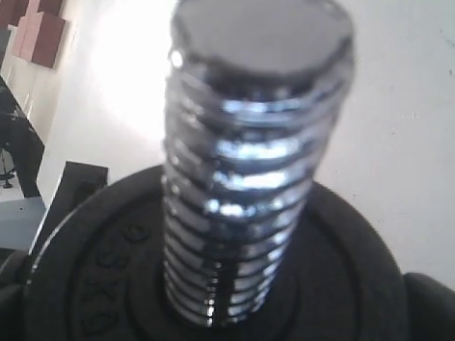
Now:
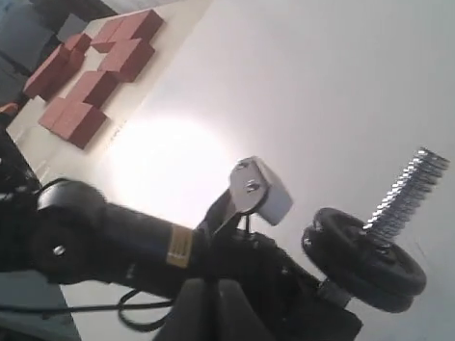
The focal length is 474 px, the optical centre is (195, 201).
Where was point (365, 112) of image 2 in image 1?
out of view
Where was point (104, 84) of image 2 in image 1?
out of view
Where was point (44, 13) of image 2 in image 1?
out of view
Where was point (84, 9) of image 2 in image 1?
out of view
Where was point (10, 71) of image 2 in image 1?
out of view
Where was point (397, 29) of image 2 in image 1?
out of view
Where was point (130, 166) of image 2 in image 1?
[88, 68]
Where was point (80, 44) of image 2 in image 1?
out of view
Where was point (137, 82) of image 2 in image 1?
out of view
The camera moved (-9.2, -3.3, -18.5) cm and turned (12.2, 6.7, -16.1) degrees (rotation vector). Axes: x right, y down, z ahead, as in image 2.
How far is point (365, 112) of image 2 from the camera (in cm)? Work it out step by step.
In image 1: out of view, so can't triangulate
Depth ~ 56.6 cm
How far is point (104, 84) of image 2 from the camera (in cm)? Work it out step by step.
In image 1: out of view, so can't triangulate
Depth ~ 145.4 cm
